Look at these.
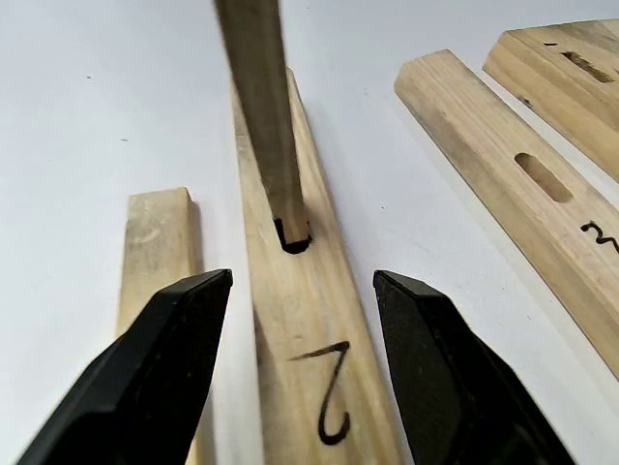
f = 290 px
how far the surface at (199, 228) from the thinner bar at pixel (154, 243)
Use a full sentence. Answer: The surface at (199, 228) and the thinner bar at pixel (154, 243) sit about 2.4 cm from each other.
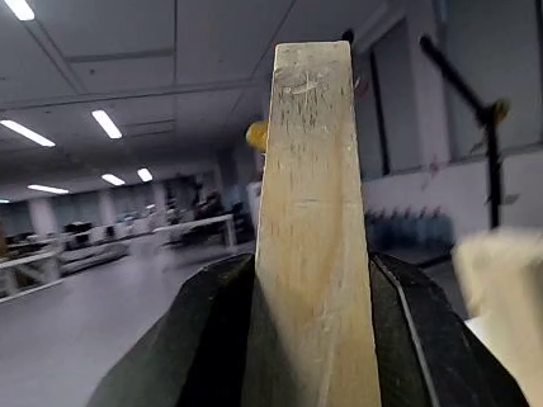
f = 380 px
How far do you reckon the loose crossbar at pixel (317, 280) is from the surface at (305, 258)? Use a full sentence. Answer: distance from the loose crossbar at pixel (317, 280) to the surface at (305, 258) is roughly 0.6 cm
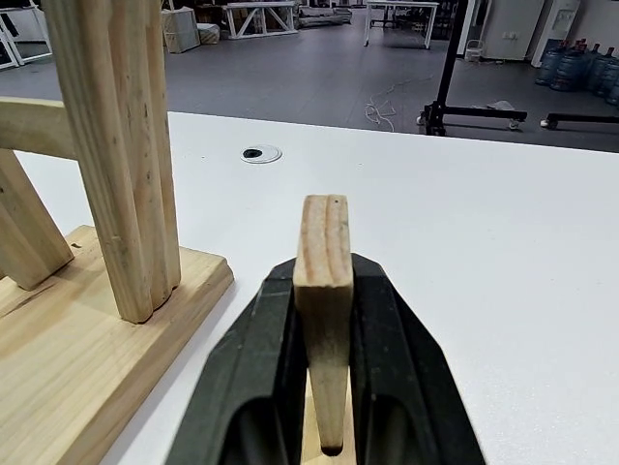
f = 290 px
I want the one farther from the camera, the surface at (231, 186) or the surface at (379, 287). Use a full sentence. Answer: Of the surface at (231, 186) and the surface at (379, 287), the one sitting further away is the surface at (231, 186).
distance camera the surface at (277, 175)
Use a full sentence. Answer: Measured from the camera, the surface at (277, 175) is 33.6 cm away.
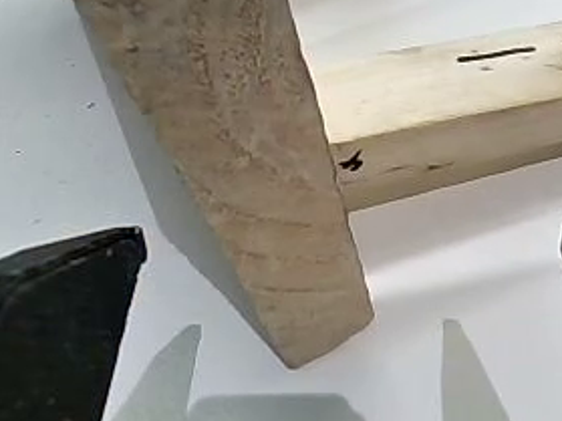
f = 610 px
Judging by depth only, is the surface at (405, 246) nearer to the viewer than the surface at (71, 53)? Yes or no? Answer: Yes
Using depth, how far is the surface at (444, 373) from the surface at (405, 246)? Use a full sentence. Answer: distance from the surface at (444, 373) to the surface at (405, 246) is roughly 3.9 cm
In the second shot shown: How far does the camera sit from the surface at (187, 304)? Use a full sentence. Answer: The surface at (187, 304) appears at a camera distance of 6.9 cm.
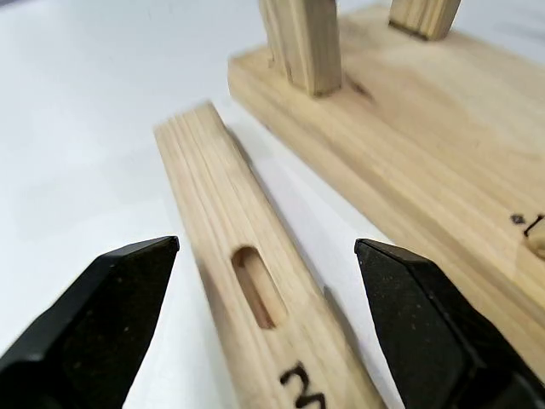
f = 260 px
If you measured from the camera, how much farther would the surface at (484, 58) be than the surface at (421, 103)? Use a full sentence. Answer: Measured from the camera, the surface at (484, 58) sits behind the surface at (421, 103) by 2.1 cm.
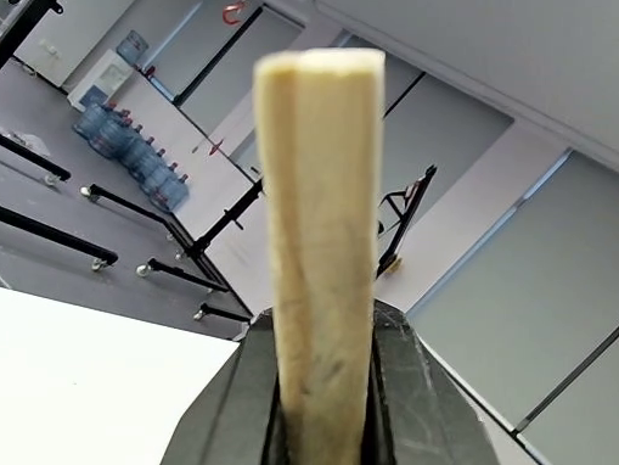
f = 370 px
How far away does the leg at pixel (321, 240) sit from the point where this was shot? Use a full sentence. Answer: In camera coordinates, the leg at pixel (321, 240) has a depth of 5.4 cm.
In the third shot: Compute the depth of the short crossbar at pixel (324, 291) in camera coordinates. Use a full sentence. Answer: The distance between the lens and the short crossbar at pixel (324, 291) is 6.5 cm.
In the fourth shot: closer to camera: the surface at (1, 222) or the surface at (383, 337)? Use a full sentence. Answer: Checking the surface at (1, 222) against the surface at (383, 337), the one with less depth is the surface at (383, 337).
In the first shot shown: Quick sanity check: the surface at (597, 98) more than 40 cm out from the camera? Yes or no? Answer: No
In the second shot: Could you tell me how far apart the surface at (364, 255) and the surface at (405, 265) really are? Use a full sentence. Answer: Going straight from the surface at (364, 255) to the surface at (405, 265) covers 1.0 cm.
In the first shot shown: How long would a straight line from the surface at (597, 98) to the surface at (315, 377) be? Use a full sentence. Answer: Taking depth into account, the surface at (597, 98) and the surface at (315, 377) are 22.1 cm apart.
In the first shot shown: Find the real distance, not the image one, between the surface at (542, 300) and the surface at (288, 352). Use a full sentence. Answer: The distance from the surface at (542, 300) to the surface at (288, 352) is 11.5 cm.
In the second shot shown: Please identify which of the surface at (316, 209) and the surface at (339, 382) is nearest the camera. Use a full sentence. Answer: When the surface at (316, 209) and the surface at (339, 382) are compared by distance to the camera, the closer is the surface at (339, 382).
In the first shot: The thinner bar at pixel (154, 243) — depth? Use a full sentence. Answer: The scene depth at the thinner bar at pixel (154, 243) is 12.5 cm.
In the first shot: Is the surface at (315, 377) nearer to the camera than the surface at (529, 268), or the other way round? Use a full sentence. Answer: Between the surface at (529, 268) and the surface at (315, 377), the one more in the foreground is the surface at (315, 377).
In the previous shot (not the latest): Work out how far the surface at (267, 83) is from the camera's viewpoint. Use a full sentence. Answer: The surface at (267, 83) has a depth from the camera of 16.5 cm.
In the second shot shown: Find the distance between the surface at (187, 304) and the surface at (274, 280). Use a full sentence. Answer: The actual distance between the surface at (187, 304) and the surface at (274, 280) is close to 2.2 cm.
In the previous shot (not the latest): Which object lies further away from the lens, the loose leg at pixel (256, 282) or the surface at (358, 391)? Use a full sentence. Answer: Looking at the loose leg at pixel (256, 282) and the surface at (358, 391), the one further back is the loose leg at pixel (256, 282).
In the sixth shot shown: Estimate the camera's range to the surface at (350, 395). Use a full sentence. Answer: The surface at (350, 395) appears at a camera distance of 5.7 cm.
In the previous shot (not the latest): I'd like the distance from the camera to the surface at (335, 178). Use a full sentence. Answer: In camera coordinates, the surface at (335, 178) has a depth of 14.4 cm.
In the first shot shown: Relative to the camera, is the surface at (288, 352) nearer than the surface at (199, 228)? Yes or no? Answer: Yes
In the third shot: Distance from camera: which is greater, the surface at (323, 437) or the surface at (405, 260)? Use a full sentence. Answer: Of the surface at (323, 437) and the surface at (405, 260), the more remote from the camera is the surface at (405, 260).
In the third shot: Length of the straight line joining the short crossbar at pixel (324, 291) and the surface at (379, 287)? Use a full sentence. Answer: The segment joining the short crossbar at pixel (324, 291) and the surface at (379, 287) has a length of 1.6 cm.
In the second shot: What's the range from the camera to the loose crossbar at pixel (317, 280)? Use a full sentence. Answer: In camera coordinates, the loose crossbar at pixel (317, 280) has a depth of 8.3 cm.
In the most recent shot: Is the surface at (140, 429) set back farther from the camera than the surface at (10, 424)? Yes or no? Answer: Yes
